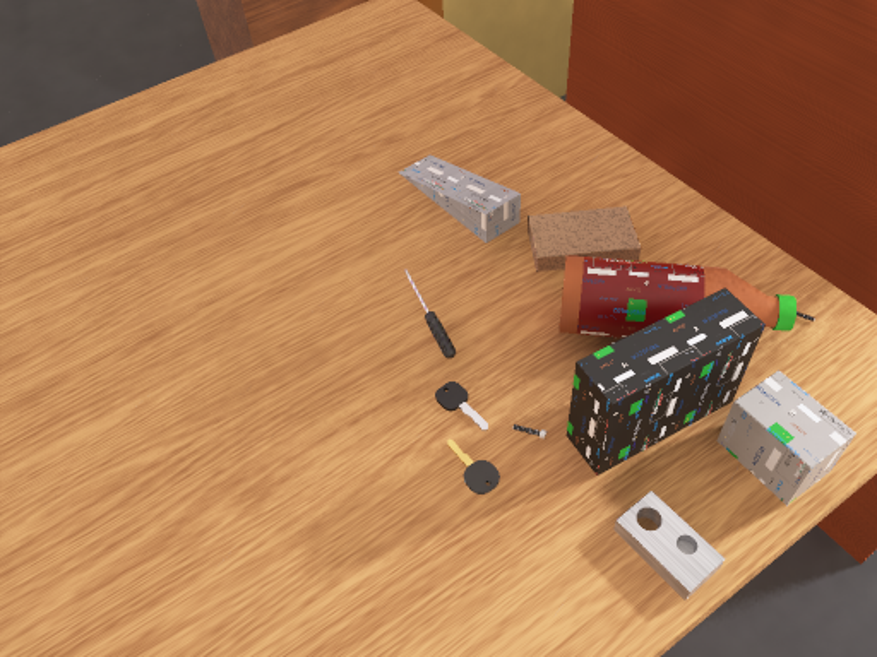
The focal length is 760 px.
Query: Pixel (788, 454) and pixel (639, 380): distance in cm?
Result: 12.1 cm
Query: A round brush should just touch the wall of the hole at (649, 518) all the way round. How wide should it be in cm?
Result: 1.8 cm
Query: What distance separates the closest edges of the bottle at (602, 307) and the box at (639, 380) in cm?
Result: 0.6 cm
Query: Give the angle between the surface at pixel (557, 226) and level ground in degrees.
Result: 0 deg
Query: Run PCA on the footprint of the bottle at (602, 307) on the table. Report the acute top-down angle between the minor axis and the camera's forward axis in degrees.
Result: 10 deg
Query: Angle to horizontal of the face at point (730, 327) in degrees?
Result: 0 deg
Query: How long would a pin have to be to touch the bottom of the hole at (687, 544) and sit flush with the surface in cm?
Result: 1.0 cm
